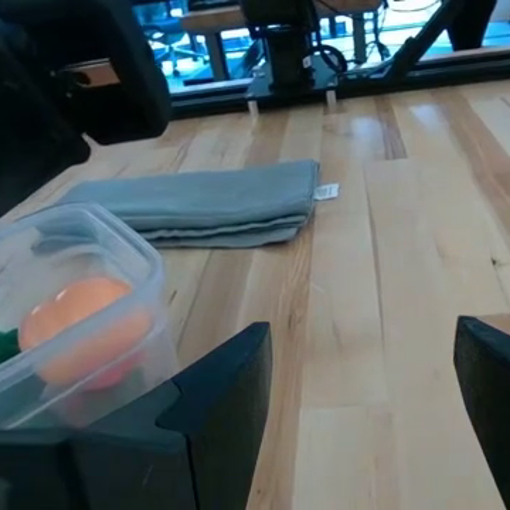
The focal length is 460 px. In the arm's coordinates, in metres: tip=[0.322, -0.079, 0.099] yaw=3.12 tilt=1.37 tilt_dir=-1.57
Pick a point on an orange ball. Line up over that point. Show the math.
Orange ball: at (87, 329)
Where the gripper would land: below the image
Offset right in the image ≈ -0.100 m
Offset up in the image ≈ 0.048 m
Image right, in the arm's axes = (cos(yaw), sin(yaw)) = (cos(3.12), sin(3.12)) = (-1.000, 0.022)
Image up, in the arm's axes = (-sin(yaw), cos(yaw)) = (-0.022, -1.000)
Move = offset right × image right + offset up × image up = -0.100 × (-1.000, 0.022) + 0.048 × (-0.022, -1.000) = (0.099, -0.050) m
Target = tip + move = (0.322, -0.079) + (0.099, -0.050) = (0.421, -0.129) m
Length of the move = √(0.099² + (-0.050)²) = 0.111 m
Already lined up (within 0.02 m)? 0.111 ≥ 0.02, so no
